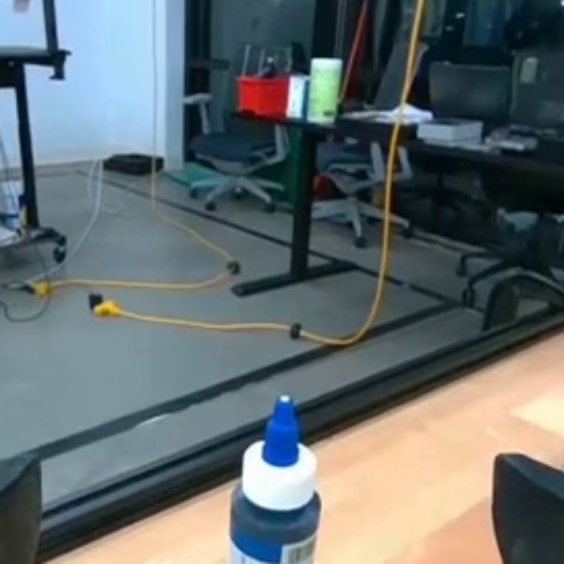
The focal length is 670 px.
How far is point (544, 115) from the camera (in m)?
2.841
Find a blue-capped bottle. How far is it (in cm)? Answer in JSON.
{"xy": [270, 536], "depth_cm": 24.7}
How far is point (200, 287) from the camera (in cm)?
300.4
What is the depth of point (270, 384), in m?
2.215
